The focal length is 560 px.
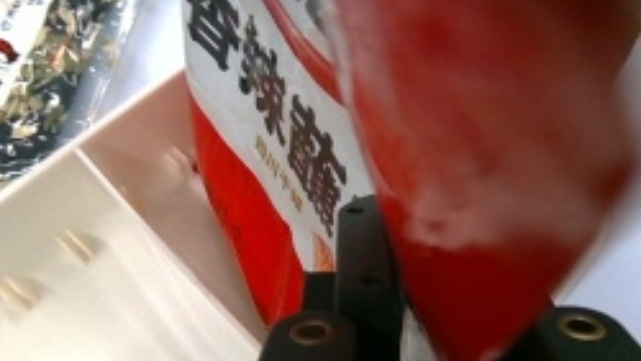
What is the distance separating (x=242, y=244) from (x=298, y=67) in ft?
0.31

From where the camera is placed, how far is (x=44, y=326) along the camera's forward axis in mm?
212

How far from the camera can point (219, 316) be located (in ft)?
0.70

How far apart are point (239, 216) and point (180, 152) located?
0.188 feet

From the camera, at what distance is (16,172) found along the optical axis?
0.758 ft

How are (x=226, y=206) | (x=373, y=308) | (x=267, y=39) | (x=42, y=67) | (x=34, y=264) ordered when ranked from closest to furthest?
(x=373, y=308) < (x=267, y=39) < (x=226, y=206) < (x=34, y=264) < (x=42, y=67)

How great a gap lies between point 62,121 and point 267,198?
0.401 ft

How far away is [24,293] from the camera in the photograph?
0.683 ft

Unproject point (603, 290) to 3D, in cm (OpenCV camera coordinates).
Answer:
(12.0, 4.7, 22.6)

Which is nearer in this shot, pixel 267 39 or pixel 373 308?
pixel 373 308

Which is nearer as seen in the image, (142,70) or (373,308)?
(373,308)

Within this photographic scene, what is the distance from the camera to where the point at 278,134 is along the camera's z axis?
0.13 meters

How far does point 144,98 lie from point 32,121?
71mm

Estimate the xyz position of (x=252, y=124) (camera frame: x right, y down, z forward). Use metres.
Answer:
(-0.018, -0.015, 0.151)

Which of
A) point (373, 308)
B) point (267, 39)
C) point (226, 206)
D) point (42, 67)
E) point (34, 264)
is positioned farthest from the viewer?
point (42, 67)

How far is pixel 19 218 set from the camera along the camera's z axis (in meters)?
0.19

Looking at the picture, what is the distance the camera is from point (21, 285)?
0.21 m

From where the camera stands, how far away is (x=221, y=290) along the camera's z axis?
0.22 m

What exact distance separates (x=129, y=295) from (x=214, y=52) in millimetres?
108

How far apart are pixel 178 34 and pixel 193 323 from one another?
0.14m

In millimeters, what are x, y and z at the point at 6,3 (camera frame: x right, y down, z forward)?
(-138, -78, 260)

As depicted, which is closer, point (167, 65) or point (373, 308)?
point (373, 308)

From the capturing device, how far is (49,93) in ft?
0.80
